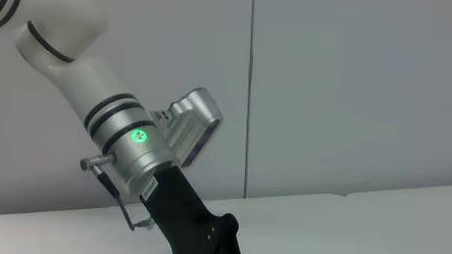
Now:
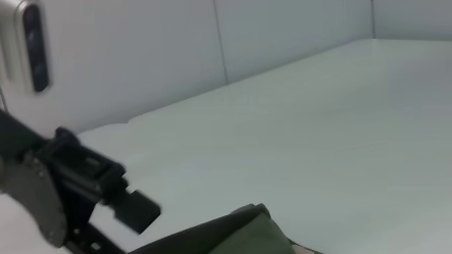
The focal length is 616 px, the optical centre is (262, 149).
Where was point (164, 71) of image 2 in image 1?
[394, 157]
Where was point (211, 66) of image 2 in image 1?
[441, 163]
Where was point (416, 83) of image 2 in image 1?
out of view
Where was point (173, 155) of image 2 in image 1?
[388, 247]
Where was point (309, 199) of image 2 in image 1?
out of view
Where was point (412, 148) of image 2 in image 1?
out of view
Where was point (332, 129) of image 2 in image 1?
out of view
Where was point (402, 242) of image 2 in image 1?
out of view
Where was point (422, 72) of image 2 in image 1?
out of view
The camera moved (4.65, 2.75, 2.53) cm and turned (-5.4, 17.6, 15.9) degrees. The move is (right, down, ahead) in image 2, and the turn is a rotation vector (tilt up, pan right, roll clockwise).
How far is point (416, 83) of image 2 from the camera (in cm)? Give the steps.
Same point in image 1: out of view, so can't triangulate
Estimated depth ≈ 95.5 cm
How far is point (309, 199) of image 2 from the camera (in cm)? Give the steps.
Same point in image 1: out of view, so can't triangulate
Estimated depth ≈ 60.6 cm
